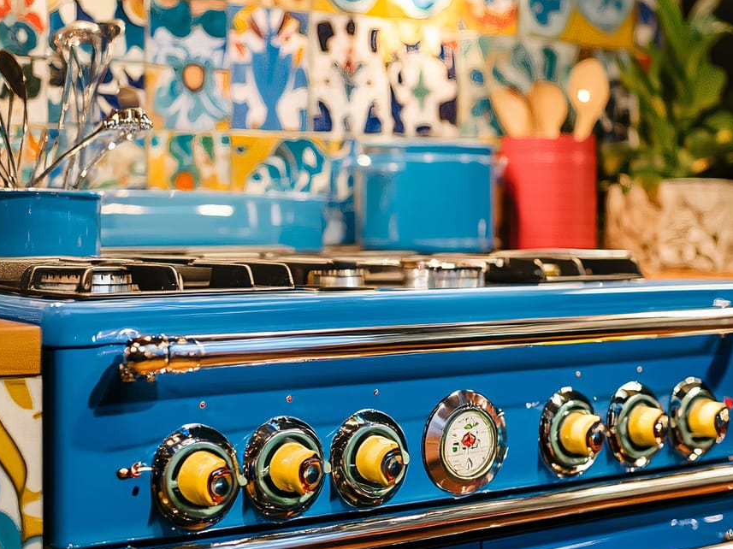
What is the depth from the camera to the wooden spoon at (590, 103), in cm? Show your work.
Opposite edges: (579, 61), (589, 136)
Real size across the line of sight ≈ 12.3 cm
Apparent size = sqrt((589 - 579)^2 + (136 - 61)^2) = 76 px
Focal length ≈ 1190 px
Depth = focal length * real size / apparent size = 1190 * 12.3 / 76 = 192.6 cm
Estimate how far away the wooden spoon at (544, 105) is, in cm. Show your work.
Opposite edges: (542, 80), (554, 138)
Real size across the line of sight ≈ 9.5 cm
Apparent size = sqrt((554 - 542)^2 + (138 - 80)^2) = 59 px
Depth = focal length * real size / apparent size = 1190 * 9.5 / 59 = 191.6 cm
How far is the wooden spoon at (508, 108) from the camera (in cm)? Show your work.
Opposite edges: (501, 85), (523, 137)
Real size across the line of sight ≈ 9.0 cm
Apparent size = sqrt((523 - 501)^2 + (137 - 85)^2) = 56 px
Depth = focal length * real size / apparent size = 1190 * 9.0 / 56 = 191.2 cm
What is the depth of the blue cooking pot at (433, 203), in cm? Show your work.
Opposite edges: (359, 196), (493, 196)
Real size across the line of sight ≈ 18.6 cm
Apparent size = 493 - 359 = 134 px
Depth = focal length * real size / apparent size = 1190 * 18.6 / 134 = 165.2 cm
